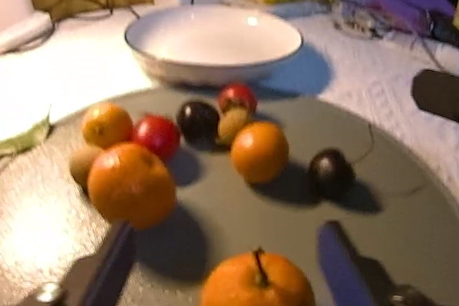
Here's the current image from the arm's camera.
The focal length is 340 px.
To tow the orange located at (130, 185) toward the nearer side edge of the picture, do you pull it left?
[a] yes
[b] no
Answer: [a] yes
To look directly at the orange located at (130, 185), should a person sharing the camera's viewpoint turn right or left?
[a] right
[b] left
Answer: [b] left
